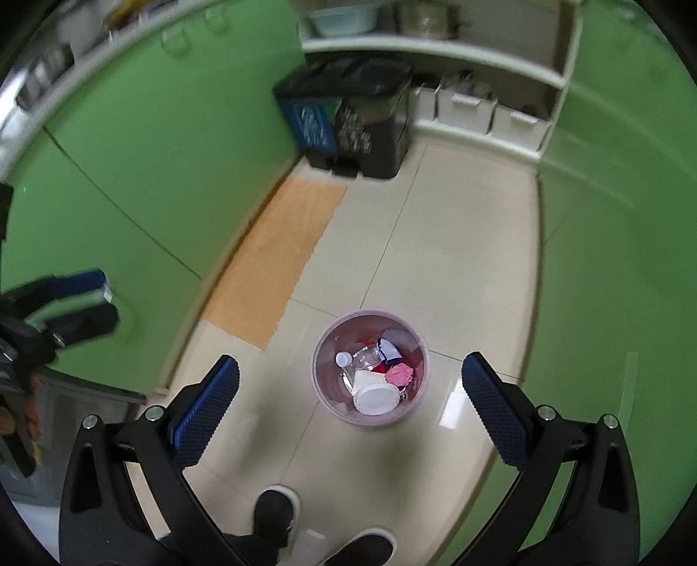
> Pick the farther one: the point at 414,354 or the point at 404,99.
The point at 404,99
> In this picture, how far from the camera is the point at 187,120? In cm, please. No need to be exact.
48 centimeters
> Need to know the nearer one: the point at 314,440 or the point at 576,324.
The point at 576,324
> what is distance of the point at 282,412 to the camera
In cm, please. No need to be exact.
62 centimeters
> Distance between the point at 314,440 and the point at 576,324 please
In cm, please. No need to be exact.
63 centimeters
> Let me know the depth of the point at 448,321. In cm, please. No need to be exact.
65 centimeters
